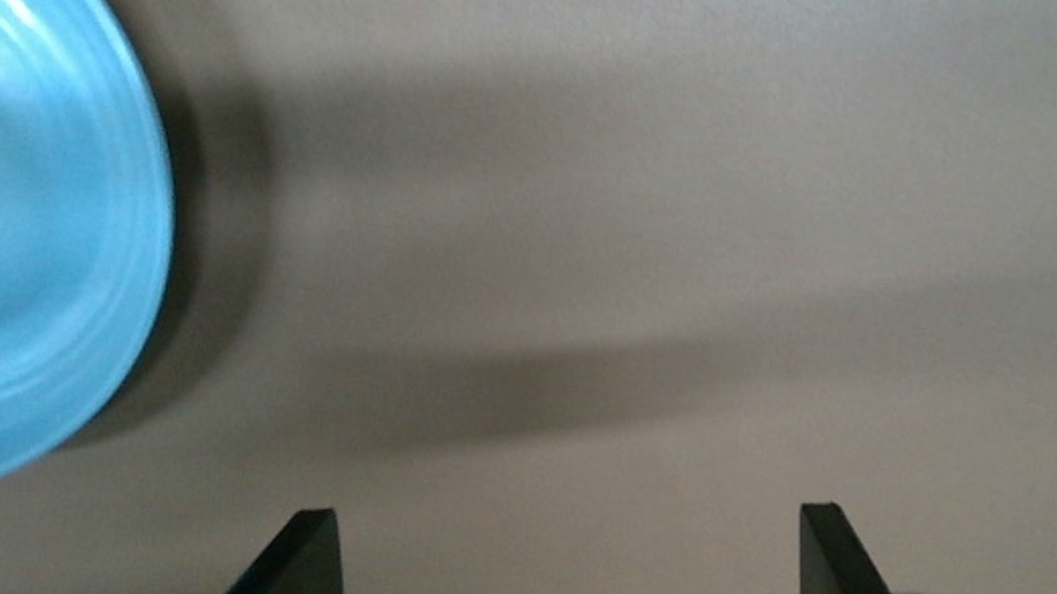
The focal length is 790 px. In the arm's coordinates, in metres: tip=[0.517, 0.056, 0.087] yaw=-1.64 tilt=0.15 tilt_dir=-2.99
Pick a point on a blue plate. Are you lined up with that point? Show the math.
Blue plate: pixel (73, 192)
Spot straight below the gripper: (577, 342)
Offset right in the image ≈ -0.142 m
Offset up in the image ≈ 0.054 m
Image right, in the arm's axes = (cos(yaw), sin(yaw)) = (cos(-1.64), sin(-1.64)) = (-0.069, -0.998)
Image up, in the arm's axes = (-sin(yaw), cos(yaw)) = (0.998, -0.069)
Move = offset right · image right + offset up · image up = -0.142 · (-0.069, -0.998) + 0.054 · (0.998, -0.069) = (0.064, 0.138) m
New position = tip + move = (0.517, 0.056) + (0.064, 0.138) = (0.581, 0.194) m
Distance to move = √(0.064² + 0.138²) = 0.152 m
Lined up (within 0.02 m)? 0.152 ≥ 0.02, so no
